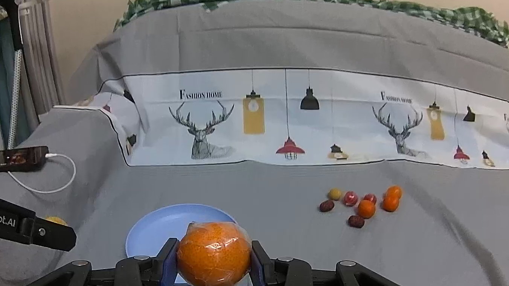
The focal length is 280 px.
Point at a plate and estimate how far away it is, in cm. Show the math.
Location: (167, 222)
Endpoints: (125, 245), (215, 208)
Apparent size = sqrt((215 - 125)^2 + (245 - 208)^2) = 97 px
True size ≈ 18.2 cm
Distance = focal length * true size / apparent size = 280 * 18.2 / 97 = 52.5 cm
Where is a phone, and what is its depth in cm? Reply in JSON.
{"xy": [27, 159], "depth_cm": 43.7}
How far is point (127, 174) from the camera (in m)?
0.715
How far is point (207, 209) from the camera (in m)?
0.541
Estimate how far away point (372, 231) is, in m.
0.473
